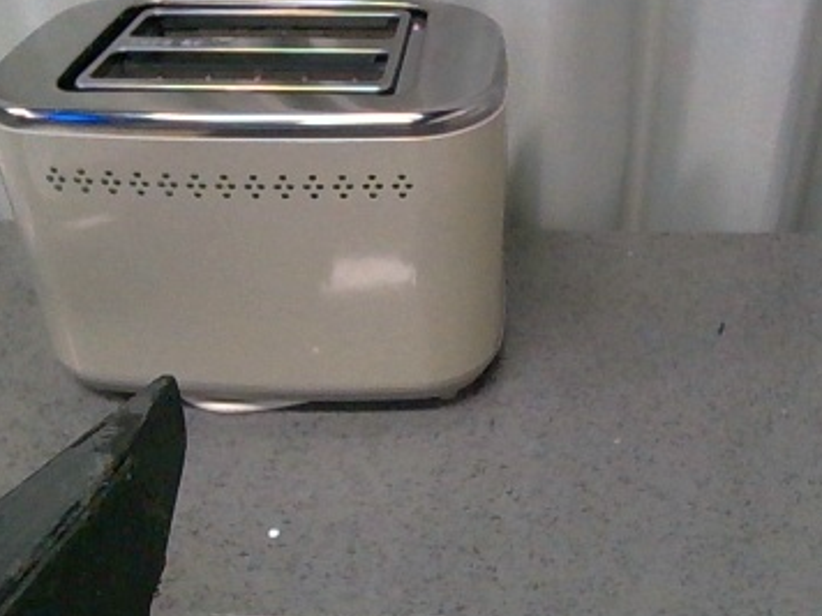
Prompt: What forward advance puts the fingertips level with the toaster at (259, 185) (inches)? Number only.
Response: 11.4

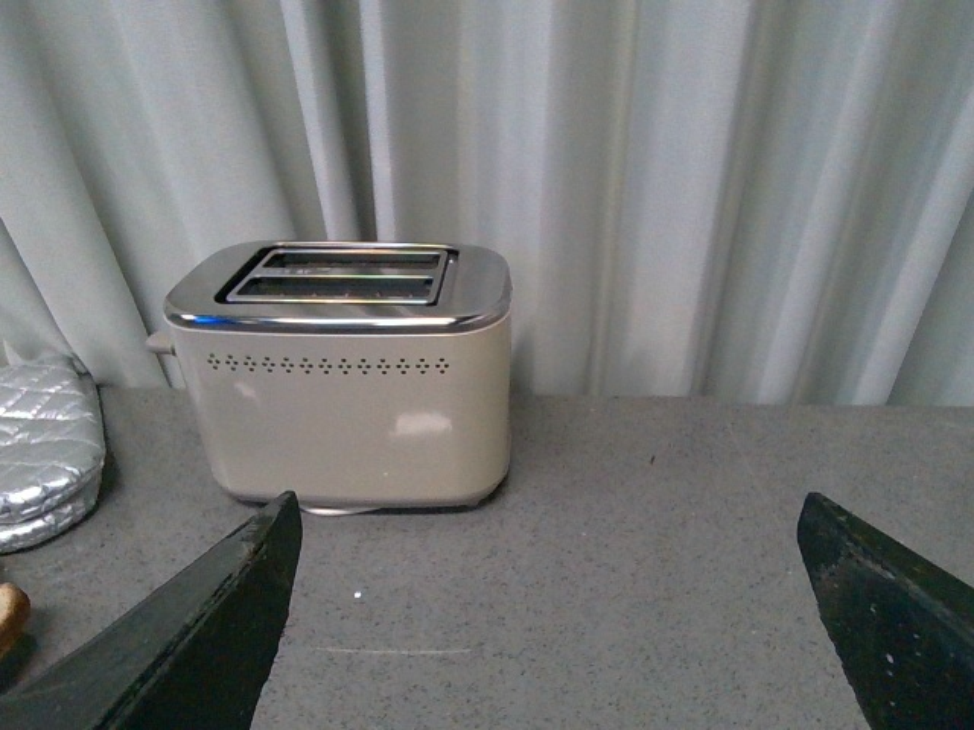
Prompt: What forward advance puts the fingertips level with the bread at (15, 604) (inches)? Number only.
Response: 7.1

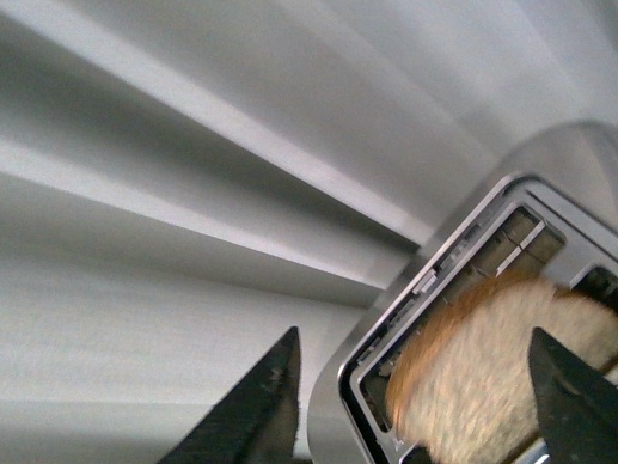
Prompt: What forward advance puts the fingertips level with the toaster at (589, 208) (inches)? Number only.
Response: 4.7

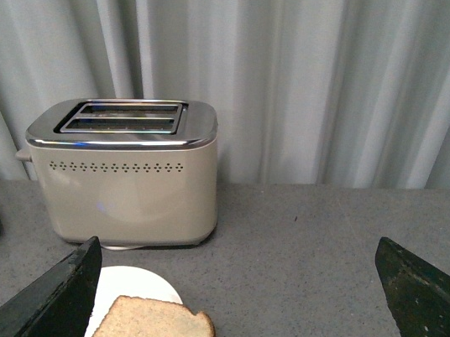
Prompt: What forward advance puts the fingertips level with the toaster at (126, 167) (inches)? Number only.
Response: 11.3

